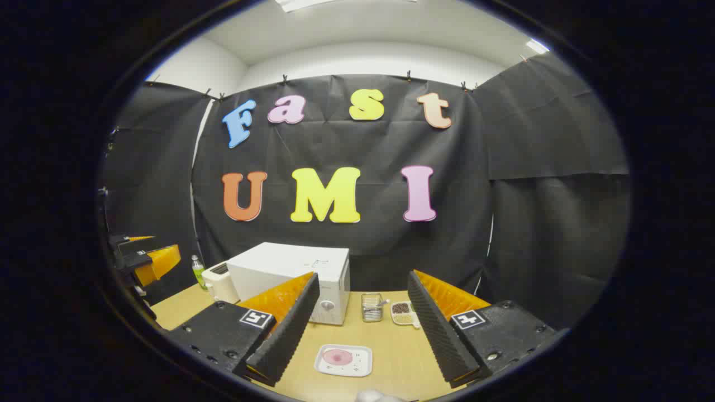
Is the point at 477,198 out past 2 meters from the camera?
No.
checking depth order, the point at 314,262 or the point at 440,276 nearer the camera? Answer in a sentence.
That's the point at 314,262.
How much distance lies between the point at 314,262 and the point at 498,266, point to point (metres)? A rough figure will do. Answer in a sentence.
They're about 0.95 meters apart.
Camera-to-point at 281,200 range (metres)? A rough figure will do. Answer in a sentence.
I'd estimate 0.86 meters.
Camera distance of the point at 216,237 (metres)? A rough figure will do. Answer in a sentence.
Its depth is about 0.74 meters.
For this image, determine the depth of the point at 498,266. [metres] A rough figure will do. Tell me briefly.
Looks like 0.71 meters.
